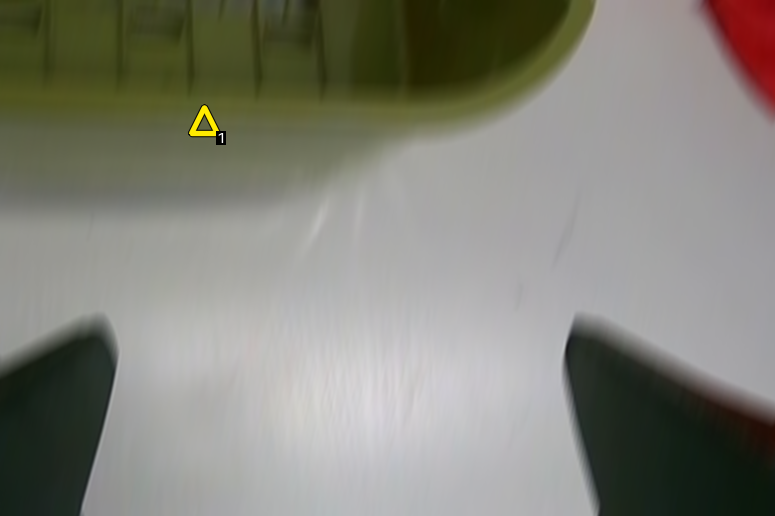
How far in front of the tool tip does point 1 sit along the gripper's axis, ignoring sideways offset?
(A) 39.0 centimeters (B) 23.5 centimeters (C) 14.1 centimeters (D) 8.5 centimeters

(D)

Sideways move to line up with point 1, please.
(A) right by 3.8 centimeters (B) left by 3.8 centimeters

(B)

